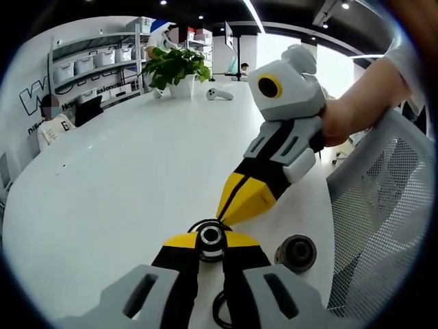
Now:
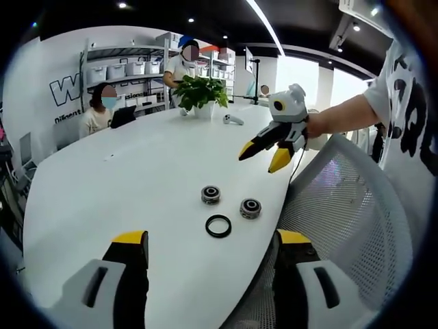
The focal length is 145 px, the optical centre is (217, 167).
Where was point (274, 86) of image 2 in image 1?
[254, 64]
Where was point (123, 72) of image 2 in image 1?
[92, 64]
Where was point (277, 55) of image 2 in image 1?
[257, 32]
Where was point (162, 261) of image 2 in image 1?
out of view
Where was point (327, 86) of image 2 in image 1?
hidden
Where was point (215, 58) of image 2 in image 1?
[191, 39]
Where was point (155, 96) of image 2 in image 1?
[129, 86]
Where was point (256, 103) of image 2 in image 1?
[239, 79]
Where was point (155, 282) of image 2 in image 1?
out of view
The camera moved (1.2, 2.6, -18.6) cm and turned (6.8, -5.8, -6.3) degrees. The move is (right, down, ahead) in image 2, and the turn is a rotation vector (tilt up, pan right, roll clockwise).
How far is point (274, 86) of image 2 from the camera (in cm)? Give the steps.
In image 1: (254, 64)
Lens distortion: too large to triangulate
Depth ≈ 432.5 cm
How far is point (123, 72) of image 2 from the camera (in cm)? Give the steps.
In image 1: (92, 64)
Lens distortion: too large to triangulate
Depth ≈ 148.0 cm
